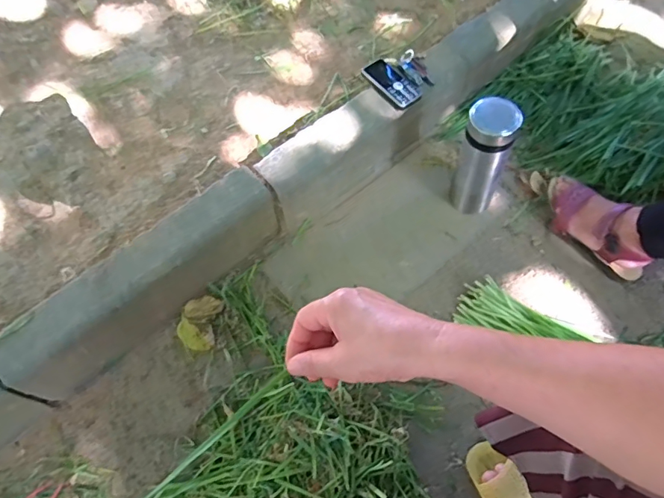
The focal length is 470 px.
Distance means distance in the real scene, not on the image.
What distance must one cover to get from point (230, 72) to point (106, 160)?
0.333 meters

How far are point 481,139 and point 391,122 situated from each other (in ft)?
0.708

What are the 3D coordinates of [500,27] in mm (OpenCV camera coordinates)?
(367, -481, 1021)

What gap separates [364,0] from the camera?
119.2 centimetres

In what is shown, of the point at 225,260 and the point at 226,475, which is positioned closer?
the point at 226,475

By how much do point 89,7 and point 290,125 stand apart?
2.219 feet

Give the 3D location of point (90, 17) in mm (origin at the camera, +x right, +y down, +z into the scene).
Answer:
(-600, -574, 1179)

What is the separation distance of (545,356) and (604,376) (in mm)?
35

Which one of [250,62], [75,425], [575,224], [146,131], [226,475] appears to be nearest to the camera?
[226,475]

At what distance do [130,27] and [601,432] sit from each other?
1264 millimetres

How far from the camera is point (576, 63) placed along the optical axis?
1.111m

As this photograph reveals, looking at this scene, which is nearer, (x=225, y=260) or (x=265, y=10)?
(x=225, y=260)

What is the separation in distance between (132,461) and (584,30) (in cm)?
136.8

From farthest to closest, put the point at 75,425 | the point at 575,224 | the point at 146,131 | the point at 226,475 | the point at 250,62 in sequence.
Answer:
the point at 250,62, the point at 146,131, the point at 575,224, the point at 75,425, the point at 226,475

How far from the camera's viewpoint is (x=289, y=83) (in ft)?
3.438

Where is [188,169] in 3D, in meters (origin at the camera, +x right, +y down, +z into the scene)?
(-0.276, -0.154, 0.911)

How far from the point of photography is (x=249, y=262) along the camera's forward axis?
91.4 centimetres

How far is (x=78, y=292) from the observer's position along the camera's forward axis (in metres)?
0.759

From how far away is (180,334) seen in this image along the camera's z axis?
0.837 m

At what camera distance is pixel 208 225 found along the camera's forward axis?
804 mm

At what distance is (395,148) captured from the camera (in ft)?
3.310

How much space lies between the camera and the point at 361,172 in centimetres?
96.4

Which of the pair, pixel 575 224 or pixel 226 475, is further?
pixel 575 224
